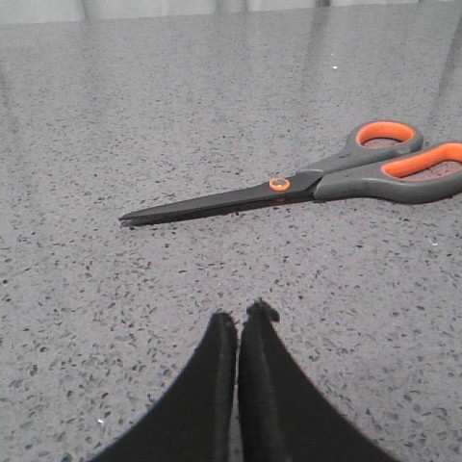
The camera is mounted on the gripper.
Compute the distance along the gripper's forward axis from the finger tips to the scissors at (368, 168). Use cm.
14.4 centimeters in the pointing direction.
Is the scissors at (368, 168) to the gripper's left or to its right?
The scissors at (368, 168)? right.
